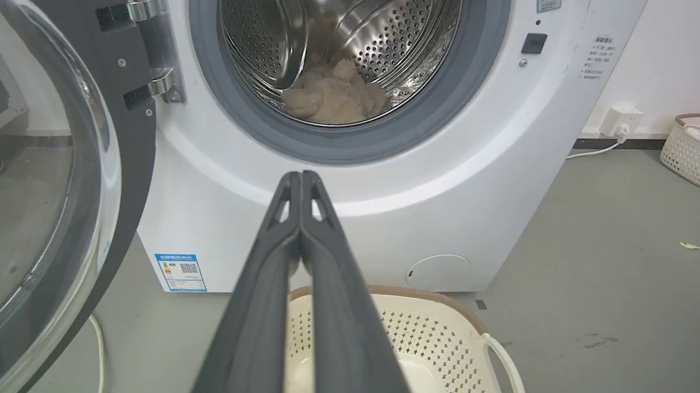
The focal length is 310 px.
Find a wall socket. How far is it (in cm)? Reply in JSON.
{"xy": [622, 115], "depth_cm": 94.8}
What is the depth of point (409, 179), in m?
0.448
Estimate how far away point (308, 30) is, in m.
0.684
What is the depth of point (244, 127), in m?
0.401
